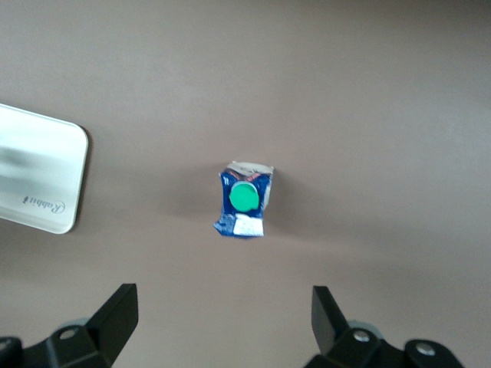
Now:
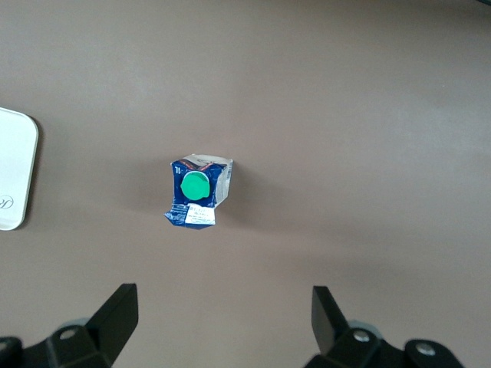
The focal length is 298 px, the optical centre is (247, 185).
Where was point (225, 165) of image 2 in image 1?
[269, 175]
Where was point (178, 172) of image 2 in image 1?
[226, 183]
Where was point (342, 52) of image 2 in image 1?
[388, 55]
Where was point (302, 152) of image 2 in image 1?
[345, 159]
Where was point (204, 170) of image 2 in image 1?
[252, 181]
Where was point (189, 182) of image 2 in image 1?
[238, 193]
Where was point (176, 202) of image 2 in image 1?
[225, 212]
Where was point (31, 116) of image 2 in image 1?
[81, 126]
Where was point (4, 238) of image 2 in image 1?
[55, 240]
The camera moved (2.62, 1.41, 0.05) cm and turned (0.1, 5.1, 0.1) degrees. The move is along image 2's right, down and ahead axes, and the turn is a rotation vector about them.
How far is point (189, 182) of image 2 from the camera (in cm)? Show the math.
In image 1: (238, 193)
Lens distortion: small
With the camera's turn undone = (238, 193) rotated by (-0.1, -5.1, -0.1) degrees = (211, 194)
Disparity in x = 211 - 189 = 22 px
Pixels from centre = 211 - 247 = -36 px
Depth = (focal length * move right - pixels from centre * move ahead) / disparity = (298 * 2.62 - (-36) * 0.05) / 22 = (780.76 - (-1.8)) / 22 = 782.56 / 22 = 35.6 cm
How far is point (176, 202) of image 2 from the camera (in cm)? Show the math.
In image 1: (225, 212)
Lens distortion: small
With the camera's turn undone = (225, 212) rotated by (-0.1, -5.1, -0.1) degrees = (198, 213)
Disparity in x = 198 - 176 = 22 px
Pixels from centre = 198 - 247 = -49 px
Depth = (focal length * move right - pixels from centre * move ahead) / disparity = (298 * 2.62 - (-49) * 0.05) / 22 = (780.76 - (-2.45)) / 22 = 783.21 / 22 = 35.6 cm
